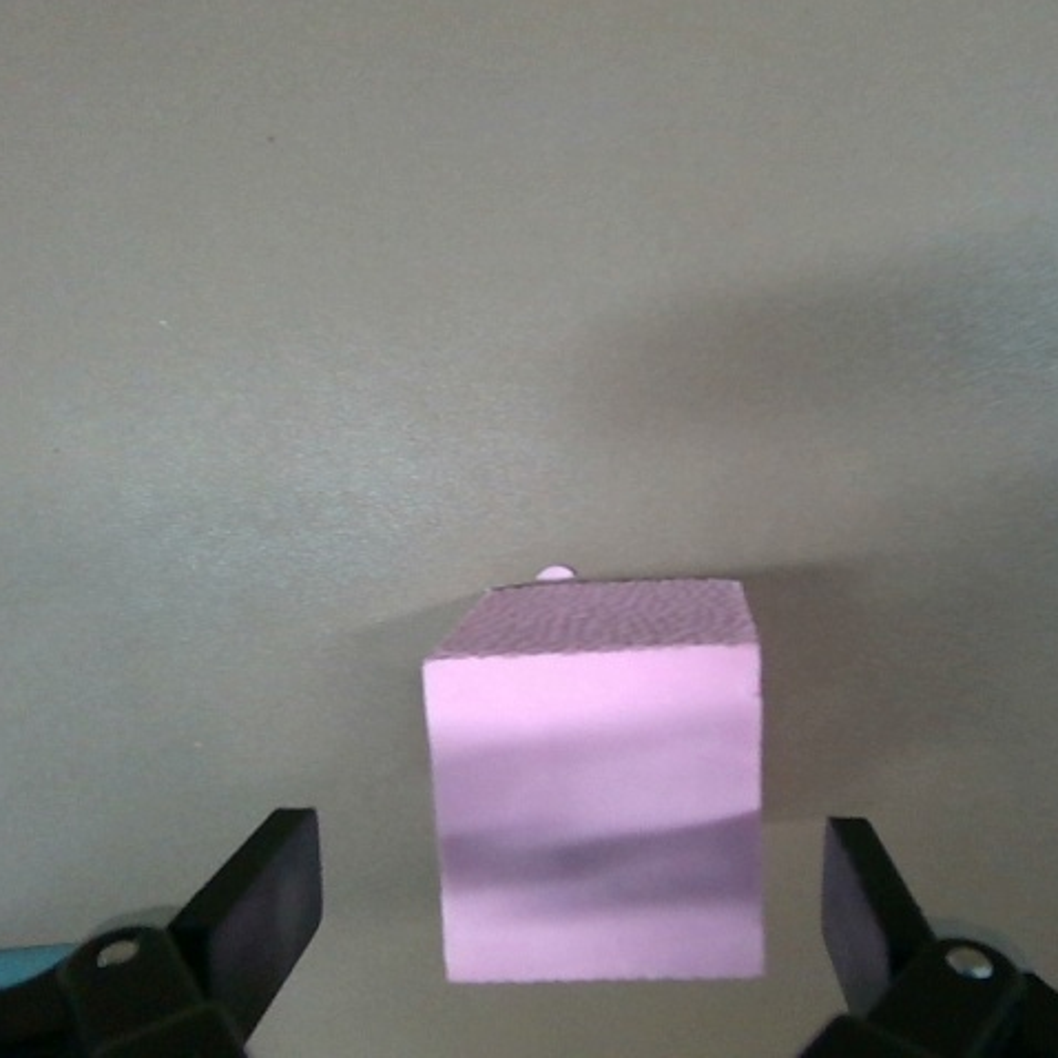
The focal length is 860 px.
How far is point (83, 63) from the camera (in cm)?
20.0
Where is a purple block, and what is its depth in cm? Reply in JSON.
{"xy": [592, 704], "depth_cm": 15.2}
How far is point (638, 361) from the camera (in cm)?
20.3
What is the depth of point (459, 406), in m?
0.21
